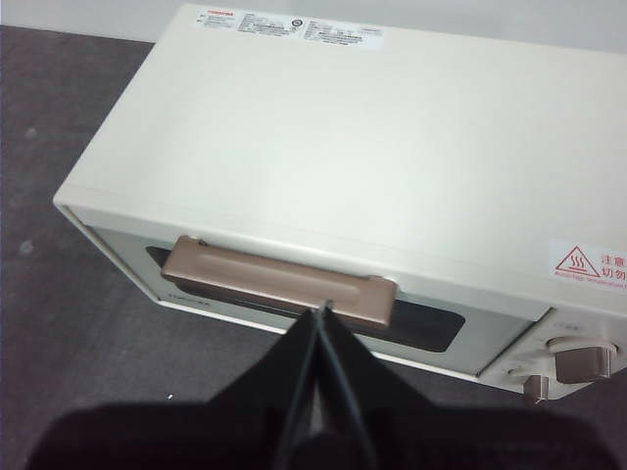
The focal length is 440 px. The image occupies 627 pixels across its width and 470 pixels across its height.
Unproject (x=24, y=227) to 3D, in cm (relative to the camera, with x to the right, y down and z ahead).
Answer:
(-32.8, -0.7, 49.0)

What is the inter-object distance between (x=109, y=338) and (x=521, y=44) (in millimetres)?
429

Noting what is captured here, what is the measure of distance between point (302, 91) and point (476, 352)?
0.22 metres

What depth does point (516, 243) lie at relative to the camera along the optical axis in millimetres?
236

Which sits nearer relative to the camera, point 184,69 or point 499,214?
point 499,214

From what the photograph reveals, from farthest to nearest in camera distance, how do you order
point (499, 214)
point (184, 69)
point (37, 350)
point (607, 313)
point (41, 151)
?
1. point (41, 151)
2. point (37, 350)
3. point (184, 69)
4. point (499, 214)
5. point (607, 313)

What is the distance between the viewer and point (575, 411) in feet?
1.26

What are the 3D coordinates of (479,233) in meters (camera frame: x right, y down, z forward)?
(0.086, 0.000, 0.240)

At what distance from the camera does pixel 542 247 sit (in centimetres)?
23.4

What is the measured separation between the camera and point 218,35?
330 mm

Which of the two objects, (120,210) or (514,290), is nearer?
(514,290)

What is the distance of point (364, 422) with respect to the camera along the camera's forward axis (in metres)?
0.07

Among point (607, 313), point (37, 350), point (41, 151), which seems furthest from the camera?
point (41, 151)

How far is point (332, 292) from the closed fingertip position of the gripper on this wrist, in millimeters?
109

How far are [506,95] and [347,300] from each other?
17.2 centimetres

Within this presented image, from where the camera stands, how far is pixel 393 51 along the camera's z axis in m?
0.31

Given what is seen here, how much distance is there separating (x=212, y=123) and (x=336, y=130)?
3.21 inches

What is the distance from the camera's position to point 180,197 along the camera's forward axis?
26.2cm

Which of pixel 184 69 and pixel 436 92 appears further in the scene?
pixel 184 69

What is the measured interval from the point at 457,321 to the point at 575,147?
0.13 meters

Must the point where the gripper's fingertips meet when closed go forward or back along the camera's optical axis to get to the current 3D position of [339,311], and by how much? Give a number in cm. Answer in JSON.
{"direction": "forward", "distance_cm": 10.3}

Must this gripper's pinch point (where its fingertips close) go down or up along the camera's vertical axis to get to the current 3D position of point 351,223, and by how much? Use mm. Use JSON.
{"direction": "up", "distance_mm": 31}

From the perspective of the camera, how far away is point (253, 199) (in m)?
0.26

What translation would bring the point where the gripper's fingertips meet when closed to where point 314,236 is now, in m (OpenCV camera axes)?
(-0.003, -0.024, 0.111)

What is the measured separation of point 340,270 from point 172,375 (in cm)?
24.1

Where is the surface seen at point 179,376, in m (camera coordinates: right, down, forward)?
(-0.129, 0.131, 0.405)

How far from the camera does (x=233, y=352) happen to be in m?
0.42
